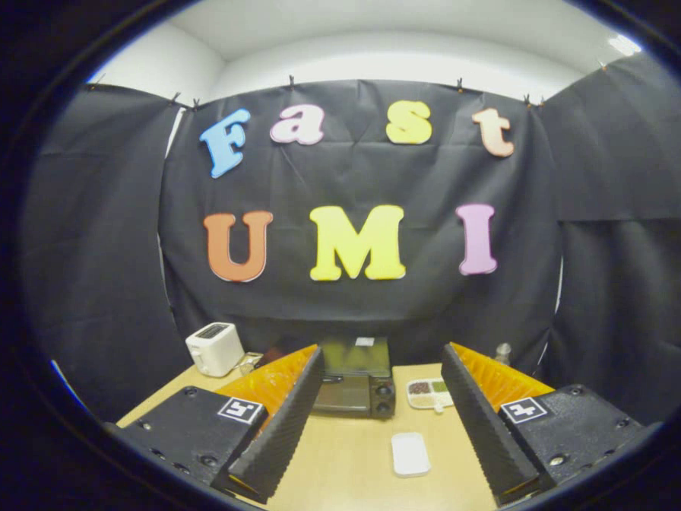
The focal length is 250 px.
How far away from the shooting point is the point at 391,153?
0.861 meters

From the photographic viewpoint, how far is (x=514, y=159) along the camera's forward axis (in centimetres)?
75.0

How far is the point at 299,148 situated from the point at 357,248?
52.4cm

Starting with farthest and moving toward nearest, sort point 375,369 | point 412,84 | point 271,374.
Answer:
point 412,84 > point 375,369 > point 271,374

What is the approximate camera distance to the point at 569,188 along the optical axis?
2.070 feet

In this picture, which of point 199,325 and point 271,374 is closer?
point 271,374

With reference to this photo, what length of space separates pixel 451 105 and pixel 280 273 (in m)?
1.114

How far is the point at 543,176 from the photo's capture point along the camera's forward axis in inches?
28.97

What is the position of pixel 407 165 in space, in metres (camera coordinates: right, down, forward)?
(0.243, -0.398, 0.855)

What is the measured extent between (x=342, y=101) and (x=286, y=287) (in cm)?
92.8

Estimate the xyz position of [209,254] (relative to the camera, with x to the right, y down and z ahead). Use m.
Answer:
(-0.569, -0.004, 0.941)

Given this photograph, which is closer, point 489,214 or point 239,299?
point 489,214

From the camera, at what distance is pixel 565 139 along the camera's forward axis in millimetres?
586

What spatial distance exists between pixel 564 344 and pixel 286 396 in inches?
45.08

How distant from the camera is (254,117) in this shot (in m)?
0.923

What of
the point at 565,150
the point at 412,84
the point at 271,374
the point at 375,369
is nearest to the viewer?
the point at 271,374

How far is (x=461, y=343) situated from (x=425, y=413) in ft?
1.430

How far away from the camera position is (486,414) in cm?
6.0

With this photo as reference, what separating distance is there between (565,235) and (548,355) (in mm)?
643

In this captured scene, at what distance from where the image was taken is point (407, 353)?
85.4cm

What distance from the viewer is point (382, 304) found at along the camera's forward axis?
86.7 cm

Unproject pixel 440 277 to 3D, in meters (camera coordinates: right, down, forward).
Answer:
(0.361, 0.096, 0.838)

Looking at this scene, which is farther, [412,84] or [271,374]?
[412,84]
